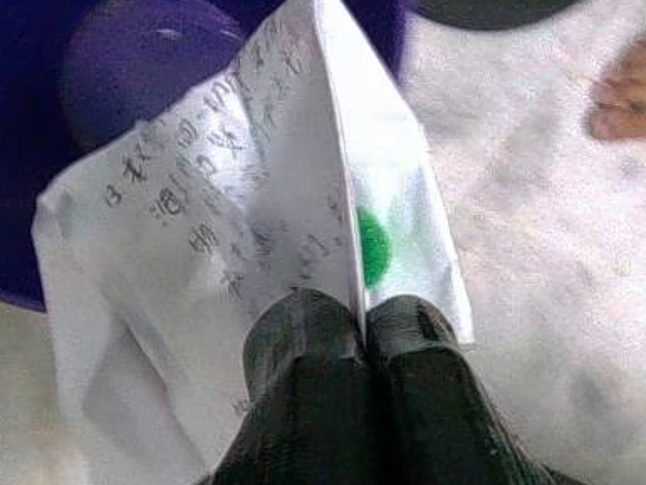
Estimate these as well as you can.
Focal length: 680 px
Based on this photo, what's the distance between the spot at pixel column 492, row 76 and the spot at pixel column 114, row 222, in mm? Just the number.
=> 556
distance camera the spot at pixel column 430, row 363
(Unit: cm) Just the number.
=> 7.3
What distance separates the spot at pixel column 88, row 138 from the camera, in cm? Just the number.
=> 57.2
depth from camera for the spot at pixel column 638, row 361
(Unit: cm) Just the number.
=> 70.9
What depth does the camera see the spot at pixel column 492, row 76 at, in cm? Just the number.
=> 64.7
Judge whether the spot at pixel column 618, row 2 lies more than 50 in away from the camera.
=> no
